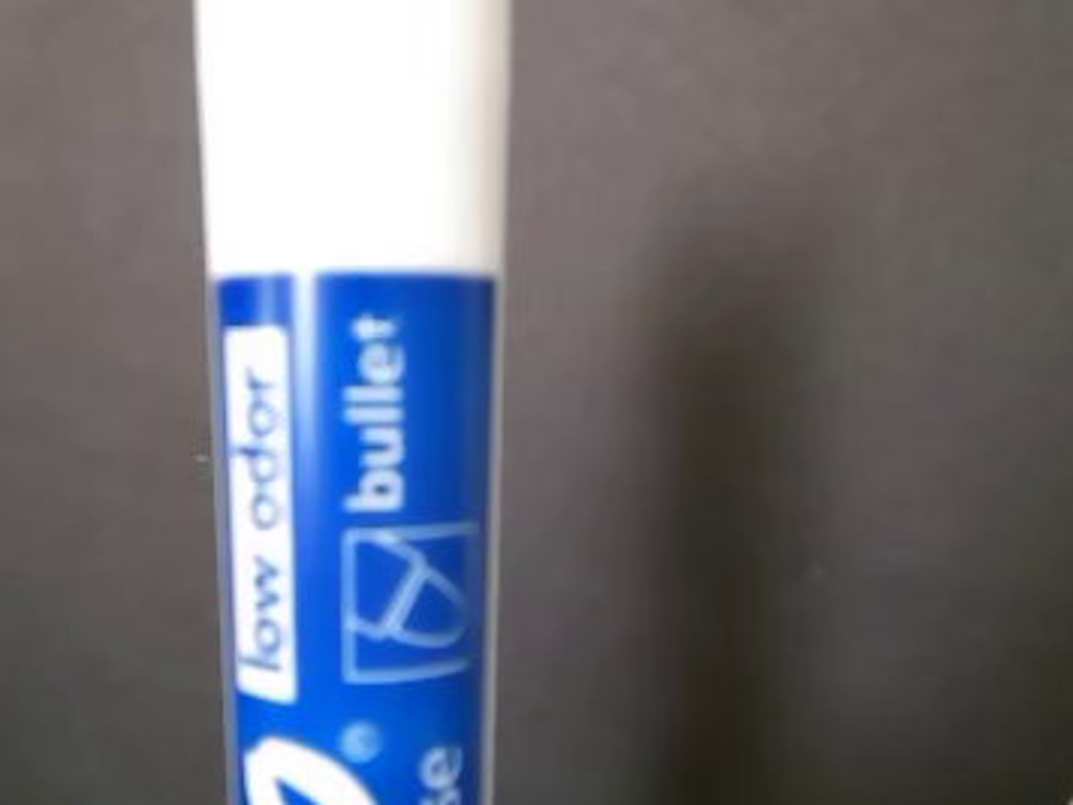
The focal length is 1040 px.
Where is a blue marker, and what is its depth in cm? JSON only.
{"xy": [351, 34], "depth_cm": 6.5}
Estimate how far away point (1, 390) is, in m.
0.159
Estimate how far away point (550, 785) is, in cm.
15.3
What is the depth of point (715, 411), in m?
0.125
